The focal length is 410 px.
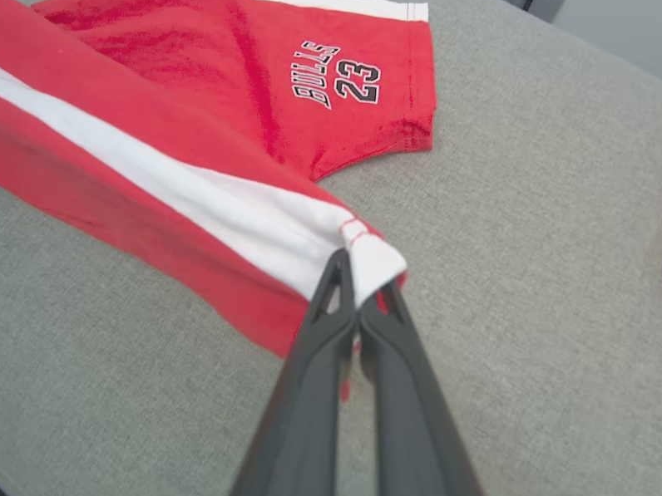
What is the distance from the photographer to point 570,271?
0.236 m

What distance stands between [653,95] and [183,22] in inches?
14.50

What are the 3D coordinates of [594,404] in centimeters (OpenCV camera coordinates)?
(14.1, 8.4, 21.0)

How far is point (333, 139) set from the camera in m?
0.262

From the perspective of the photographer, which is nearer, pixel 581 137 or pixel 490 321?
pixel 490 321

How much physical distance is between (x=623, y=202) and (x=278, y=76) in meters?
0.244

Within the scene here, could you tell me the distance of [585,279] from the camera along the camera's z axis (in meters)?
0.234

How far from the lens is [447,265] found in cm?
23.6

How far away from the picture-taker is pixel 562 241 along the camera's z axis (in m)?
0.243

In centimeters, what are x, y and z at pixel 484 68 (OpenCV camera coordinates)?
(11.7, -13.8, 30.1)

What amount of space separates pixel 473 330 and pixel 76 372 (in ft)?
0.708

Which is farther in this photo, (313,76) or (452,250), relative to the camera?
(313,76)

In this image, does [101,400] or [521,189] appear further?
[521,189]

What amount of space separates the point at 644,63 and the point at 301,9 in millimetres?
527

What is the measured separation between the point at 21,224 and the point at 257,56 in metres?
0.181

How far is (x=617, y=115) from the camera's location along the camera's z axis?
29.0 centimetres

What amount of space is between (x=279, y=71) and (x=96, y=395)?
0.220 m

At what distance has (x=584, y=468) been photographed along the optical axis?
0.658 ft

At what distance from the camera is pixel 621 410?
209mm

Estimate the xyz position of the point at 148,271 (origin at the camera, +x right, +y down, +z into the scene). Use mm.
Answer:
(-104, 13, 242)

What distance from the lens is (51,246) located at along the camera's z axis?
25.1cm
